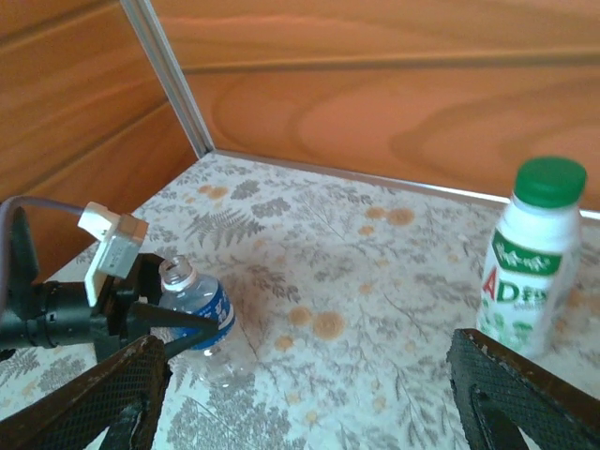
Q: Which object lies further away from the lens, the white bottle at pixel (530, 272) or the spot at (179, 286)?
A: Ranking the white bottle at pixel (530, 272) and the spot at (179, 286) by depth, the farther comes out as the spot at (179, 286).
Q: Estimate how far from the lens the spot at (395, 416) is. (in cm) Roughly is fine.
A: The distance between the lens and the spot at (395, 416) is 34 cm.
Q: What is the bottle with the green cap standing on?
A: A floral-patterned surface
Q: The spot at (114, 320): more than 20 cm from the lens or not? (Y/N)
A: Y.
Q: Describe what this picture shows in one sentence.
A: A black robot gripper on the left is around a clear plastic bottle with a blue label, while a white bottle with a green cap stands on the right of a surface with a floral and leaf print, with orange-brown panels behind.
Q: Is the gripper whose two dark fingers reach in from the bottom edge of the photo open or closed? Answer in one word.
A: Open
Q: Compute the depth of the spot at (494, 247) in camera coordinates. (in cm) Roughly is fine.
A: In camera coordinates, the spot at (494, 247) has a depth of 29 cm.
